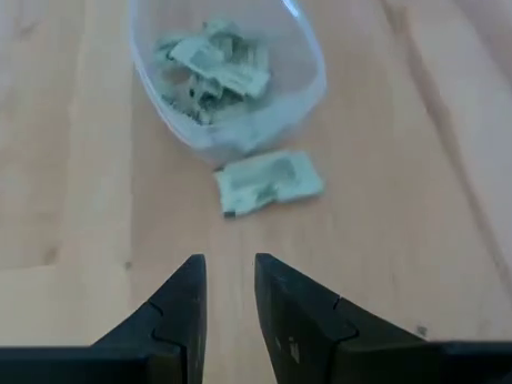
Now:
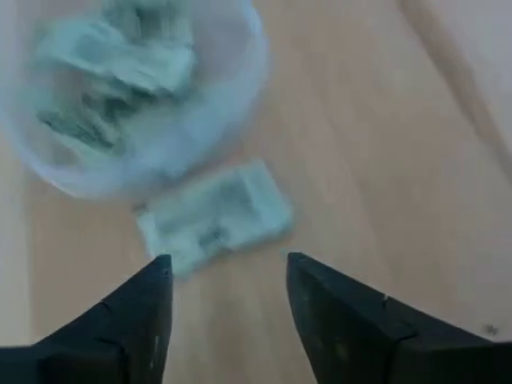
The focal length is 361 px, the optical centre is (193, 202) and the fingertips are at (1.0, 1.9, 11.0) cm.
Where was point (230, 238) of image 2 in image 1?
[279, 195]
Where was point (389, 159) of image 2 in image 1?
[391, 160]
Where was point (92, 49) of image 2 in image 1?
[202, 60]
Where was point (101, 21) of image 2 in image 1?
[208, 44]
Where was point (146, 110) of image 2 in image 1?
[230, 104]
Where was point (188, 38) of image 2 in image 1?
[265, 63]
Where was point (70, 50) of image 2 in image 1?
[189, 58]
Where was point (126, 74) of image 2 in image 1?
[223, 80]
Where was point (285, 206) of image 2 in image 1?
[318, 180]
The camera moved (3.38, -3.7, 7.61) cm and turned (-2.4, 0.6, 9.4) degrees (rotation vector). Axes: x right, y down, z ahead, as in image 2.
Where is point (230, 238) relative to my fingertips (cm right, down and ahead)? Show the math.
Match in image 1: (279, 195)
Lens distortion: small
With the camera's turn undone = (279, 195) rotated by (2.4, -0.6, -9.4) degrees = (272, 166)
Parallax in y = 166 - 238 = -72 px
Pixels from centre = 166 - 202 = -36 px
Depth = (focal length * move down - pixels from centre * move ahead) / parallax = (361 * (-3.7) - (-36) * 7.61) / (-72) = (-1335.7 - (-273.96)) / (-72) = -1061.74 / (-72) = 14.7 cm
Right of the camera = (x - centre x) * depth / focal length = (230 - 193) * 14.7 / 361 = 1.5 cm
Down from the camera = (y - centre y) * depth / focal length = (238 - 202) * 14.7 / 361 = 1.5 cm
From the fingertips = (right, down, depth) - fingertips = (1.5, 1.5, 14.7) - (1.0, 1.9, 11.0) = (0.5, -0.4, 3.7) cm
Between the fingers? no
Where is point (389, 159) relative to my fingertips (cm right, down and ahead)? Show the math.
Match in image 1: (391, 160)
Lens distortion: small
With the camera's turn undone = (391, 160) rotated by (2.4, -0.6, -9.4) degrees = (377, 113)
Parallax in y = 113 - 159 = -46 px
Pixels from centre = 113 - 202 = -89 px
Depth = (focal length * move down - pixels from centre * move ahead) / parallax = (361 * (-3.7) - (-89) * 7.61) / (-46) = (-1335.7 - (-677.29)) / (-46) = -658.41 / (-46) = 14.3 cm
Right of the camera = (x - centre x) * depth / focal length = (389 - 193) * 14.3 / 361 = 7.8 cm
Down from the camera = (y - centre y) * depth / focal length = (159 - 202) * 14.3 / 361 = -1.7 cm
From the fingertips = (right, down, depth) - fingertips = (7.8, -1.7, 14.3) - (1.0, 1.9, 11.0) = (6.8, -3.6, 3.3) cm
Between the fingers? no
